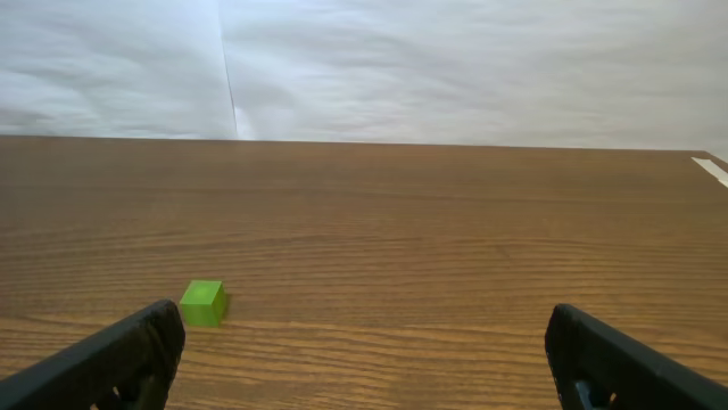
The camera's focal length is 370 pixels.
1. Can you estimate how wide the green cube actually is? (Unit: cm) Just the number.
3.7
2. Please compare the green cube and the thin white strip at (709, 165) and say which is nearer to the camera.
green cube
